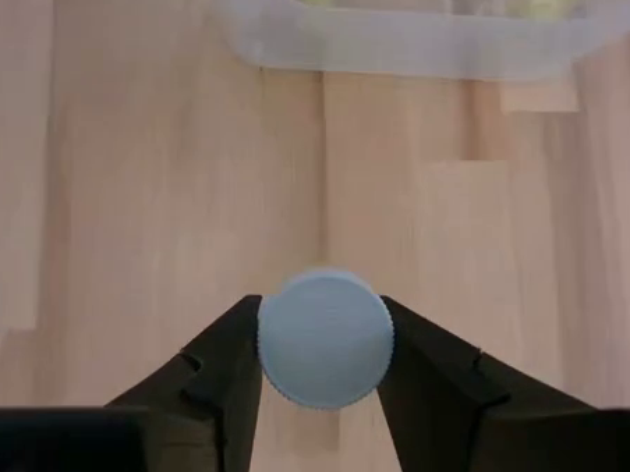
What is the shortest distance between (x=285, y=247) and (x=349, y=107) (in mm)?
79

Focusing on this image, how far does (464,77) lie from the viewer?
239 mm

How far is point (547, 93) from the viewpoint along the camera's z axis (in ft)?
0.811

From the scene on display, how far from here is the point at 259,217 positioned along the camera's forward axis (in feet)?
0.721

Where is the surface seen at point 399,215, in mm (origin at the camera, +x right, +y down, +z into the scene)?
(41, -10, 228)

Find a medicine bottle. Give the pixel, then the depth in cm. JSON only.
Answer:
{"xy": [322, 339], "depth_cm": 8.6}

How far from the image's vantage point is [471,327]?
0.736ft

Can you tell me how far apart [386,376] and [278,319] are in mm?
26

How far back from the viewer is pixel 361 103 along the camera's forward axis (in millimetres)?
234

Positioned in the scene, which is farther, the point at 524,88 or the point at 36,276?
the point at 524,88

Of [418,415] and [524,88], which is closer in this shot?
[418,415]

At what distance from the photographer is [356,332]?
8.7cm

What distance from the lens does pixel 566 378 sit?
0.226m

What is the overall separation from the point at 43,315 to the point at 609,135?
298mm

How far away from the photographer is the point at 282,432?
20.7 cm

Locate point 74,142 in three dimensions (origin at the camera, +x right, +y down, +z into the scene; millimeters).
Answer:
(-119, -46, 214)

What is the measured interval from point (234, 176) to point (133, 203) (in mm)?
51

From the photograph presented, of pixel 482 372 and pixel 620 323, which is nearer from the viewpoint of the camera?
pixel 482 372
